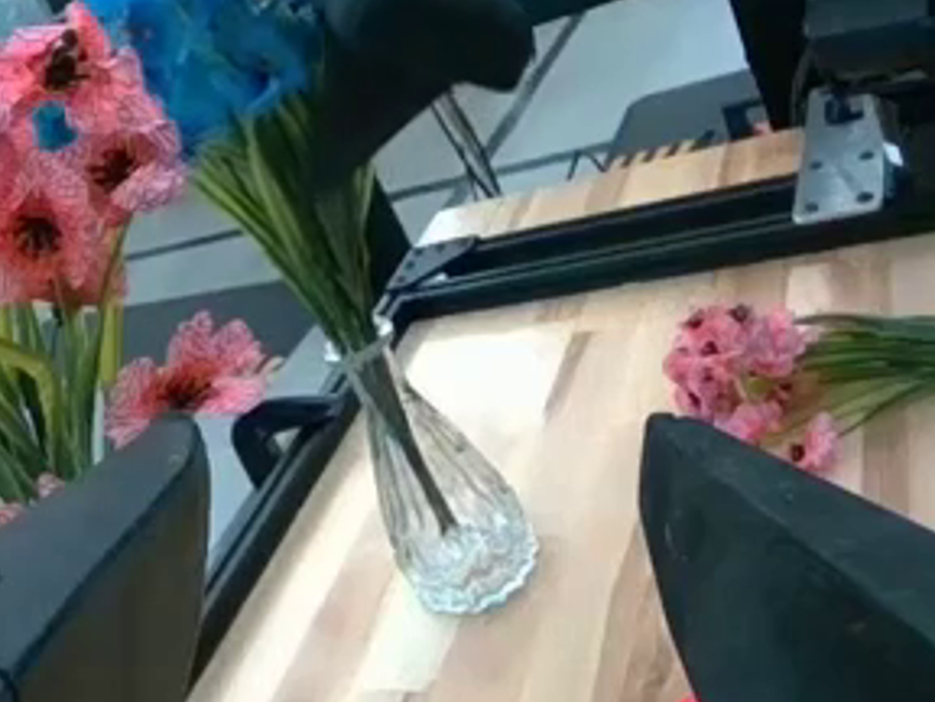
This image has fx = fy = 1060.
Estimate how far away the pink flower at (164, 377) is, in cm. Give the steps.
True size ≈ 3.1 cm
Endpoints: (110, 392), (261, 351)
Size in the image = sqrt((261 - 110)^2 + (392 - 351)^2) = 156 px
Depth = focal length * true size / size in the image = 1060 * 3.1 / 156 = 21.1 cm
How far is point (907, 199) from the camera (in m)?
0.600
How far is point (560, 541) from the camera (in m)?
0.516
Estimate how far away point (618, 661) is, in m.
0.436
